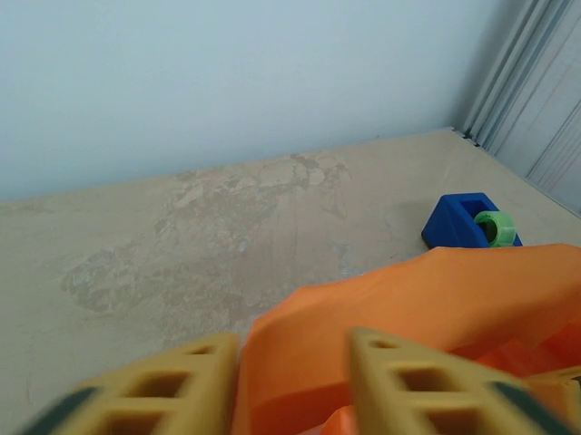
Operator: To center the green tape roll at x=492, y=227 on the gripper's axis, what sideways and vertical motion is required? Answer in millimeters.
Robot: Right: 209 mm, down: 98 mm.
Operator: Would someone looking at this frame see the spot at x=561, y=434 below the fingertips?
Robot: Yes.
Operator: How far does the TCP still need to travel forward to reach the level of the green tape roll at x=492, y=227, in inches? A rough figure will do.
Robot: 10 in.
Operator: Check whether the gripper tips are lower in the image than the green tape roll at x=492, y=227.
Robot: Yes.
